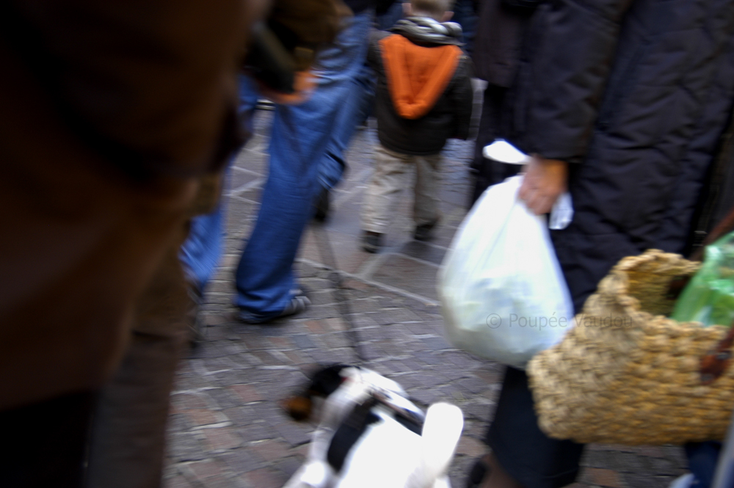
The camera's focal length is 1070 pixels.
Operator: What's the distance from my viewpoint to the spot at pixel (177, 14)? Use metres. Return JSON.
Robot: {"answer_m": 1.6}
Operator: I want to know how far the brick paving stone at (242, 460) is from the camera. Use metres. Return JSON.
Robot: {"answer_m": 2.6}
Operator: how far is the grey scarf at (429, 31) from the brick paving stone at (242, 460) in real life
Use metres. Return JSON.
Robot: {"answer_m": 1.7}
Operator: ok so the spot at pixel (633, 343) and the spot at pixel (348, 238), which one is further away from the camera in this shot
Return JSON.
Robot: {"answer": "spot at pixel (348, 238)"}
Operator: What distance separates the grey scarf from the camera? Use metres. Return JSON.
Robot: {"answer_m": 3.7}
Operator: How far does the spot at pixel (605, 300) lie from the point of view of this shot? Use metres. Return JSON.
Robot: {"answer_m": 2.2}
